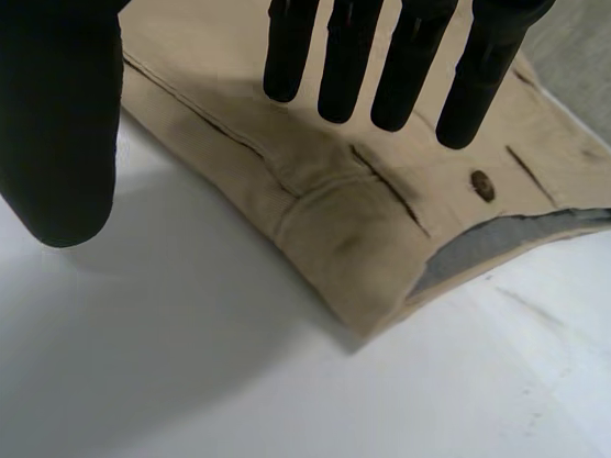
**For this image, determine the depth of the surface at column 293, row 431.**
11.8 centimeters.

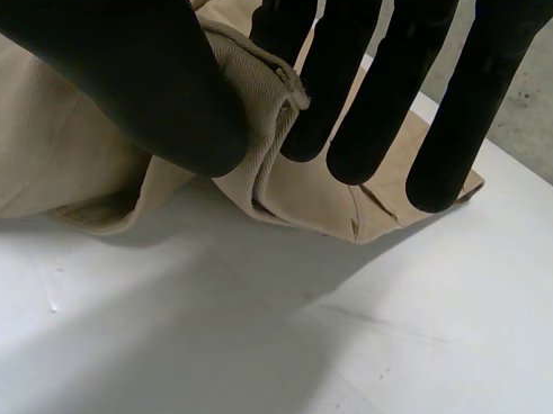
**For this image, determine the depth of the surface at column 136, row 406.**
15.1 centimeters.

